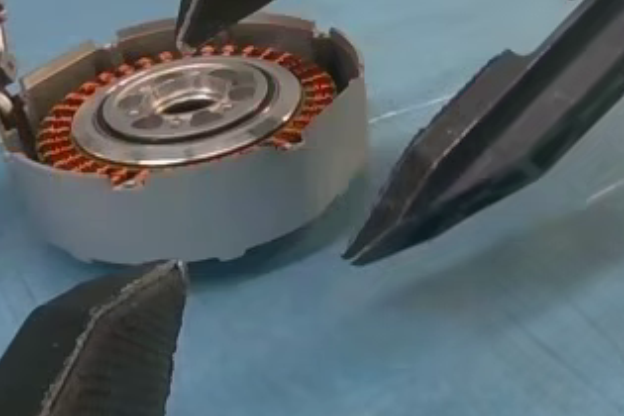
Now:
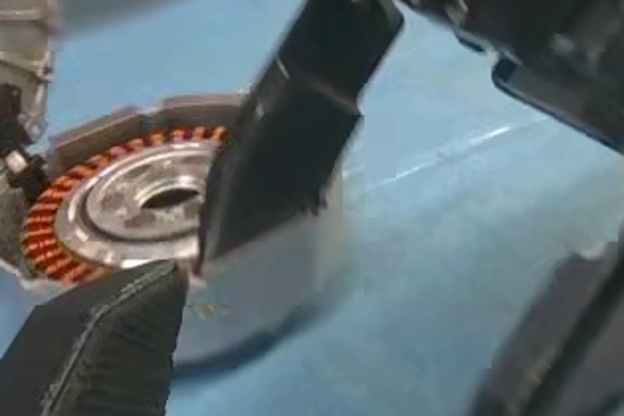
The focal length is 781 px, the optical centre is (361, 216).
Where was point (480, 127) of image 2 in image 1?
hidden
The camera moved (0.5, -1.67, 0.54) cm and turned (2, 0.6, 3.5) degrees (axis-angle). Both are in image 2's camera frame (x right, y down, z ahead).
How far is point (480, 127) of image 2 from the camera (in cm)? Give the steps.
Same point in image 1: hidden, so can't triangulate
Estimated depth: about 27.9 cm
